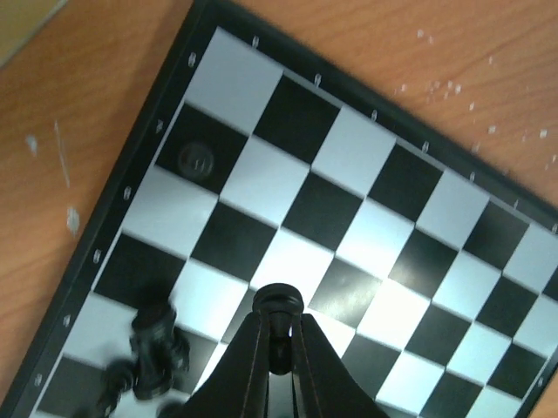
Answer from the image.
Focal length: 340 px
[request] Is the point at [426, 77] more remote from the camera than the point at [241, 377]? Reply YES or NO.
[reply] YES.
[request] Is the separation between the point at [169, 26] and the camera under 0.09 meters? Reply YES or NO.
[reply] NO.
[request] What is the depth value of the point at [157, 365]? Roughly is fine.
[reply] Approximately 0.15 meters.
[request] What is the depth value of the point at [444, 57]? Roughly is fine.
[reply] Approximately 0.18 meters.
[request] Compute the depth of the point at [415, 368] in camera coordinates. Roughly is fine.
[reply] Approximately 0.19 meters.
